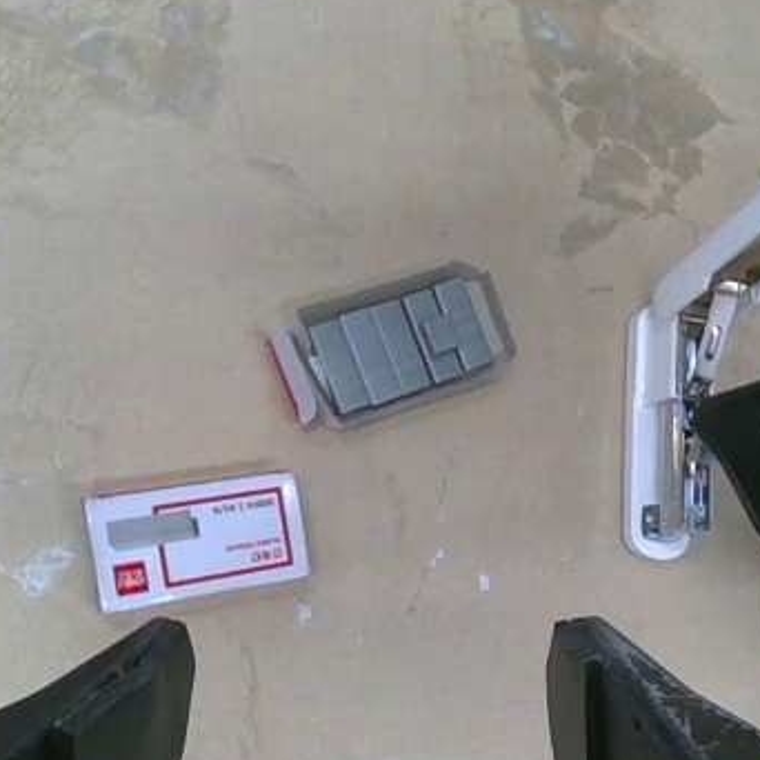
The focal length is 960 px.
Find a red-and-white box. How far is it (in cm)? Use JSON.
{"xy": [196, 543], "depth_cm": 30.9}
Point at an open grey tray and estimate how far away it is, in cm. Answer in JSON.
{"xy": [398, 345], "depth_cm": 35.2}
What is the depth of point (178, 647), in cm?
13.8
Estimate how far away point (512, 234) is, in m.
0.387
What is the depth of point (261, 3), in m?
0.354
